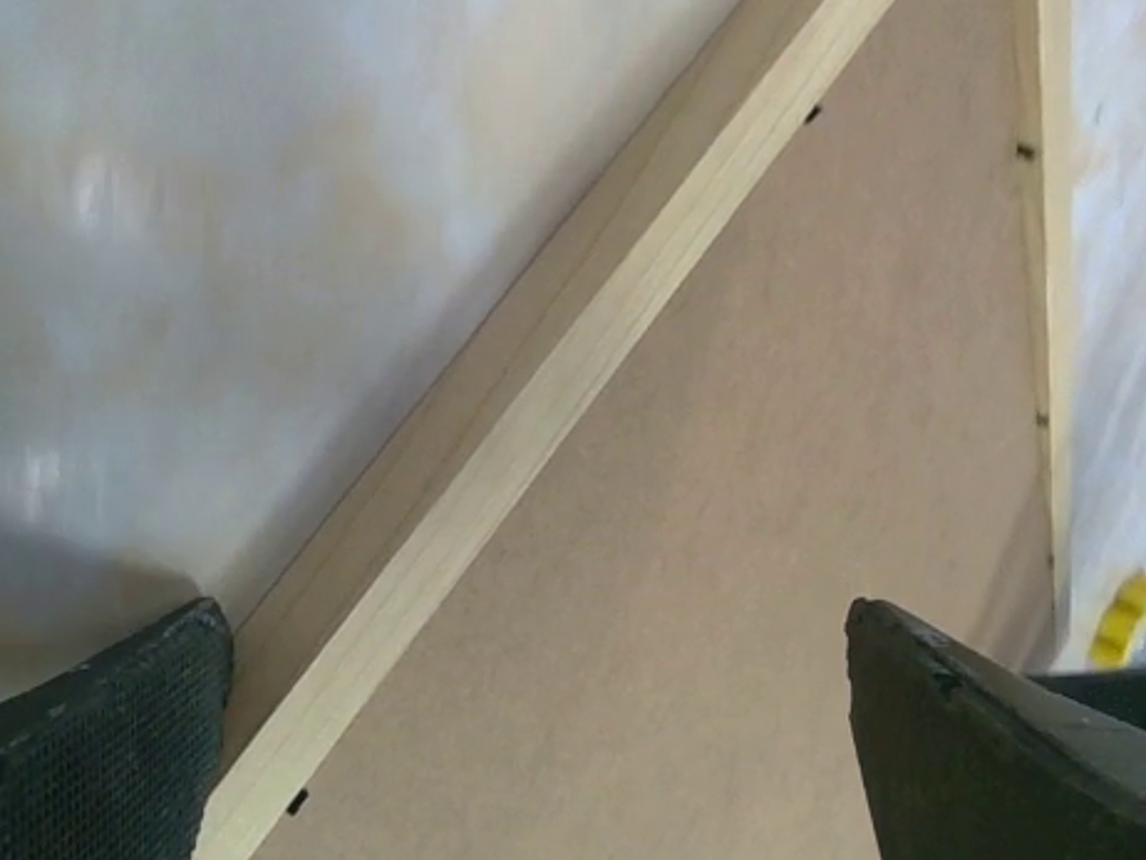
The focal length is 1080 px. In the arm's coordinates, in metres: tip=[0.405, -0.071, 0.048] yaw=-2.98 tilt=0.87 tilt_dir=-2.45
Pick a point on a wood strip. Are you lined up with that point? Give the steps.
Wood strip: pixel (395, 546)
Spot straight below the gripper: (437, 576)
Offset right in the picture ~ -0.008 m
Offset up in the picture ~ 0.008 m
Picture right, in the arm's axes = (cos(yaw), sin(yaw)) = (cos(-2.98), sin(-2.98)) = (-0.987, -0.161)
Picture up, in the arm's axes = (-sin(yaw), cos(yaw)) = (0.161, -0.987)
Move = offset right * picture right + offset up * picture up = -0.008 * (-0.987, -0.161) + 0.008 * (0.161, -0.987) = (0.009, -0.007) m
Goal = tip + move = (0.405, -0.071) + (0.009, -0.007) = (0.414, -0.078) m
Distance to move = sqrt(0.009**2 + (-0.007)**2) = 0.011 m
Lined up (within 0.02 m)? 0.011 < 0.02, so yes
